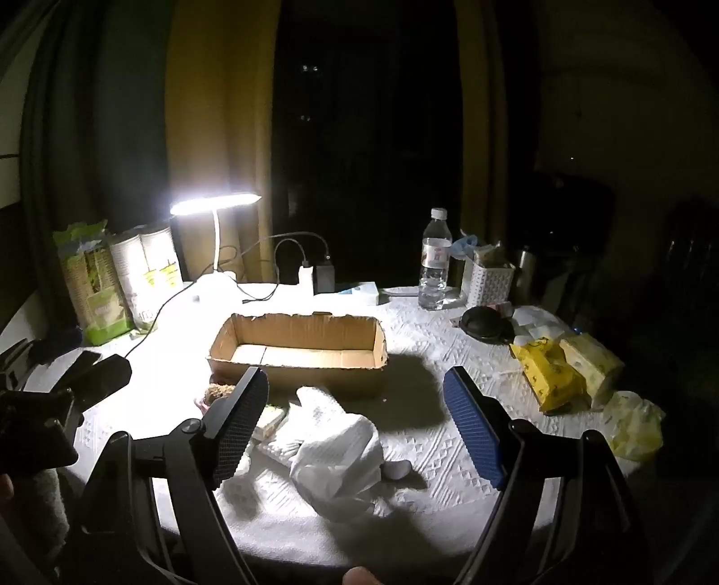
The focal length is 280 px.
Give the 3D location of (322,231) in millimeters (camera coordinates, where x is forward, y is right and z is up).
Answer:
(848, -104, 196)

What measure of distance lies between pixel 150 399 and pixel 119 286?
27.0 centimetres

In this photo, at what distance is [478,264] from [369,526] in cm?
52.9

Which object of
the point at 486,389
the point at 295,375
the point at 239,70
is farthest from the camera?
the point at 239,70

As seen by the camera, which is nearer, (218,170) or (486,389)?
(486,389)

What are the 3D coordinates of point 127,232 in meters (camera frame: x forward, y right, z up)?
(0.405, -0.458, 0.124)

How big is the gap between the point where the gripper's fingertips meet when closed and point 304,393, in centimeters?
22.3

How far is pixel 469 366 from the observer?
1.466ft

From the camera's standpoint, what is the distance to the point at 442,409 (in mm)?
367

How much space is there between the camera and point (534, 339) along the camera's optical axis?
0.458 meters

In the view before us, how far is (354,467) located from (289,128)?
0.821 meters

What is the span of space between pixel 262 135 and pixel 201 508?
74.6 centimetres

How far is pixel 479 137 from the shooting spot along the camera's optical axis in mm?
889

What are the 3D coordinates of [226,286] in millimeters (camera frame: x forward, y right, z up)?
(569, -288, 16)

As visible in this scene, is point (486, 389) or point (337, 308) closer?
point (486, 389)

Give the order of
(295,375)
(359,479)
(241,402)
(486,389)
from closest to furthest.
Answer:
(241,402) → (359,479) → (295,375) → (486,389)

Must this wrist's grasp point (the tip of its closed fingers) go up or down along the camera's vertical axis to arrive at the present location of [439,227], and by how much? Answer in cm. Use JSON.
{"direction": "up", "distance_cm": 17.3}

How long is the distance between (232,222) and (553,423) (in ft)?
2.771

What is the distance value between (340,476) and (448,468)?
14.7 centimetres

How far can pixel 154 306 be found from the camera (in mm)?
471

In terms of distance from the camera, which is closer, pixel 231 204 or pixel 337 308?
pixel 231 204

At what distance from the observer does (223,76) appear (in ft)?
1.567

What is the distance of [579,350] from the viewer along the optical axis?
0.355m

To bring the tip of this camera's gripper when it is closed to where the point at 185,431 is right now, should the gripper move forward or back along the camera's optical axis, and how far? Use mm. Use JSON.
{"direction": "back", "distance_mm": 60}

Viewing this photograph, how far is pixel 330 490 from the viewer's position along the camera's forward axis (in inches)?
8.57

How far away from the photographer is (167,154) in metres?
0.536

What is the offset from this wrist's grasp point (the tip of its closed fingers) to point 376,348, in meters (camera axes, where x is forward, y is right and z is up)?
(0.327, 0.034, -0.053)
